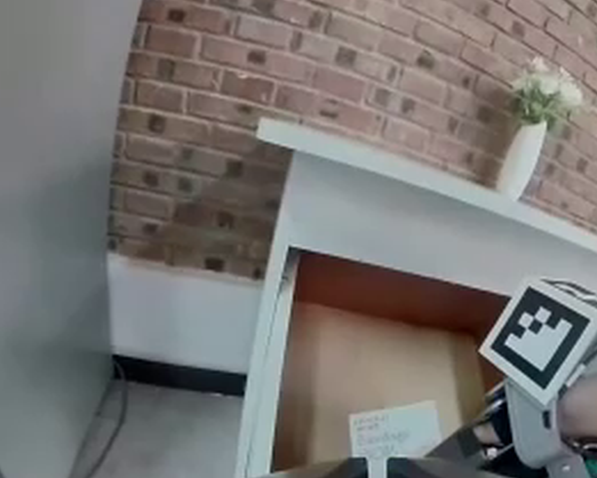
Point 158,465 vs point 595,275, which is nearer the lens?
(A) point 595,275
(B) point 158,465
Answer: A
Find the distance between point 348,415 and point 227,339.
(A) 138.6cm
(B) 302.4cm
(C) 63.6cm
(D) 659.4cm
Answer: C
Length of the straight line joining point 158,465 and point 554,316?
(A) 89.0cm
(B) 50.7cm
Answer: A
